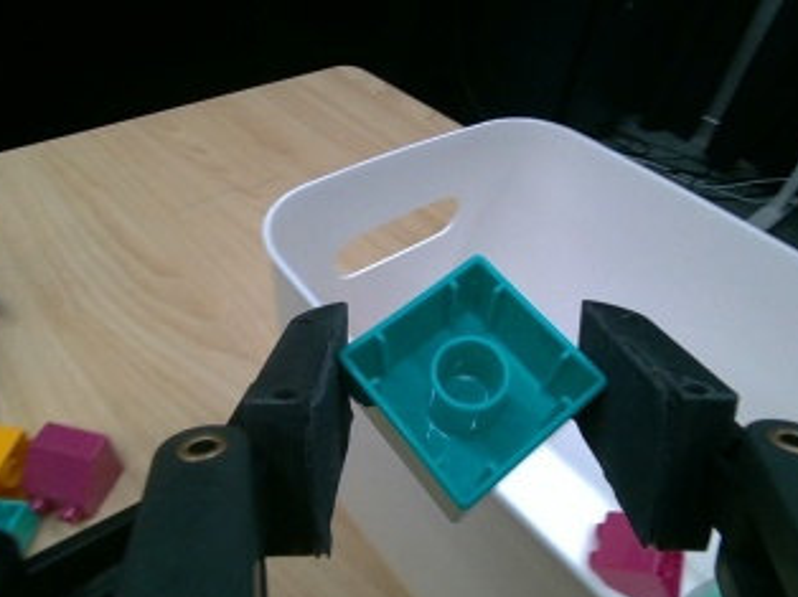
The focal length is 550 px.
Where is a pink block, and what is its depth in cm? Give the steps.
Pixel: (72, 471)
Opposite edges: (59, 513), (84, 430)
Size in pixels = sqrt((84 - 59)^2 + (513 - 430)^2) = 87 px
True size: about 4.2 cm
Distance from the camera = focal length * true size / size in pixels = 550 * 4.2 / 87 = 26.6 cm
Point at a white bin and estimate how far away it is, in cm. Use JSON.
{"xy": [595, 234], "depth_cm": 29.7}
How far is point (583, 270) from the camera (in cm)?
31.0
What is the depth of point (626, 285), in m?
0.296
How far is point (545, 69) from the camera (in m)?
1.531
